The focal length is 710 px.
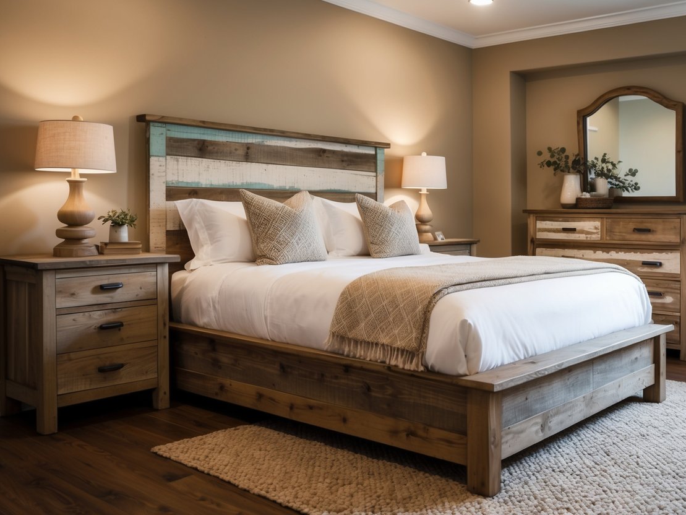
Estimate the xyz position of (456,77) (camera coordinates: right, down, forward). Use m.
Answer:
(0.93, -1.48, 5.78)

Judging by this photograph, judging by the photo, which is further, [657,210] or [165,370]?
[657,210]

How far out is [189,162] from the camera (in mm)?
3821

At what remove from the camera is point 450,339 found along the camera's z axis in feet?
7.69

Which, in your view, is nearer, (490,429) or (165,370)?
(490,429)

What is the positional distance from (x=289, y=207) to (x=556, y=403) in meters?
1.66

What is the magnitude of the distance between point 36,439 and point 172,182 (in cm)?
146

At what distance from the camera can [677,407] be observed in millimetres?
3329

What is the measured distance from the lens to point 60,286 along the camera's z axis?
9.75 ft

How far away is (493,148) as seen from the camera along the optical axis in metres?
5.85

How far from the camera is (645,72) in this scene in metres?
5.20

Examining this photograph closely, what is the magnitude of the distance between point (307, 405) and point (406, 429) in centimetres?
50

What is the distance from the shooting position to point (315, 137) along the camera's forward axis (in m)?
4.46

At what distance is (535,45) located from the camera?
5.53 metres

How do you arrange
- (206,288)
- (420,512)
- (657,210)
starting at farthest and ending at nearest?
(657,210) → (206,288) → (420,512)

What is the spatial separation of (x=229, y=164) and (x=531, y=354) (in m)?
2.14

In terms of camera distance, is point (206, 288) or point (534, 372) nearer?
point (534, 372)

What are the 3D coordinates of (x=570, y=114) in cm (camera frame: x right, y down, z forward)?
(183, -114, 563)

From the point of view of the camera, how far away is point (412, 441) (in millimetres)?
2502

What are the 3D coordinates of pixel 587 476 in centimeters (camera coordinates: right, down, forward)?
(85, 77, 245)

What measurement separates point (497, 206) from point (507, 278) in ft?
10.4

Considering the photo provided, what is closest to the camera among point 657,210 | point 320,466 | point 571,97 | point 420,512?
point 420,512

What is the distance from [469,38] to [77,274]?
3.98m
